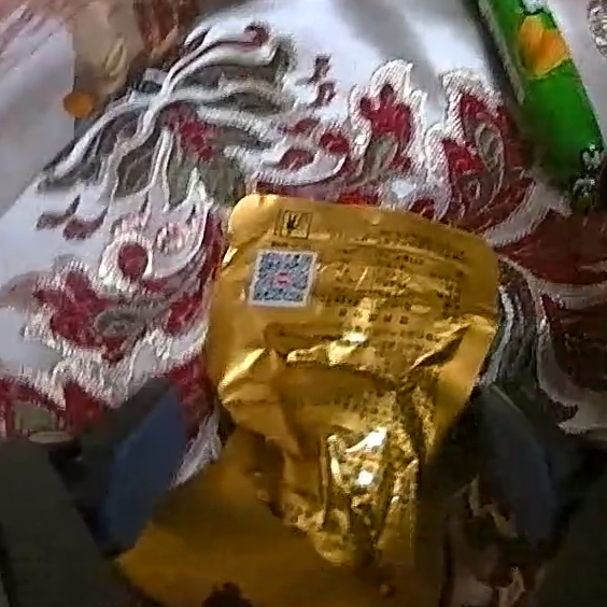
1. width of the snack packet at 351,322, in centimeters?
5.0 cm
